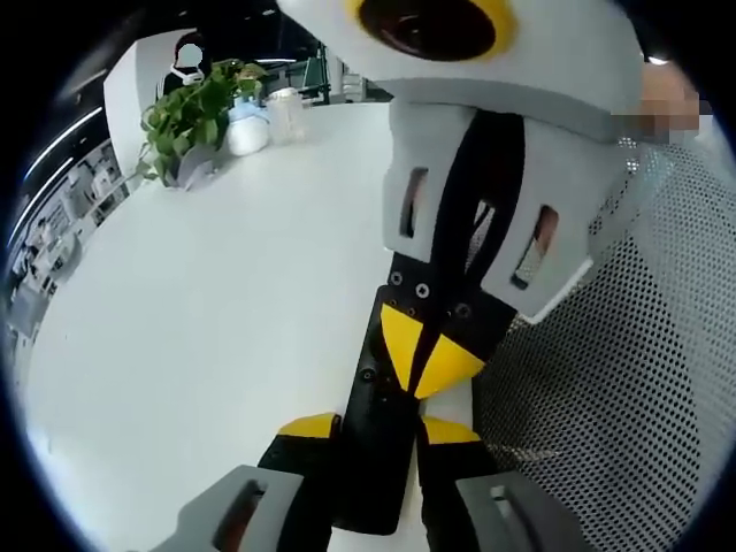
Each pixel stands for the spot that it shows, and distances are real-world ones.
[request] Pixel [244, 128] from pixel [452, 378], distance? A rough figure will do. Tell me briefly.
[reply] About 63 cm apart.
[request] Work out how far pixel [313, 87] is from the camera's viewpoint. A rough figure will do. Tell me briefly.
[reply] About 127 cm.
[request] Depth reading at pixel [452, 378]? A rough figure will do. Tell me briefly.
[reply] Looks like 10 cm.
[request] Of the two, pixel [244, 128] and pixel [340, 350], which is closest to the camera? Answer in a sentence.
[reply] The nearer one is pixel [340, 350].
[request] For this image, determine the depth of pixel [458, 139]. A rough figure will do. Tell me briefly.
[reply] 7 cm, roughly.
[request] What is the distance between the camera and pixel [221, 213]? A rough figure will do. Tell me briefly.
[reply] Close to 27 cm.
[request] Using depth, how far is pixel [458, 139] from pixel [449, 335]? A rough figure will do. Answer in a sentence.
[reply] I'd say 7 cm.
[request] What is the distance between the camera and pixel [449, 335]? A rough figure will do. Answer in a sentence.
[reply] It's 10 cm away.
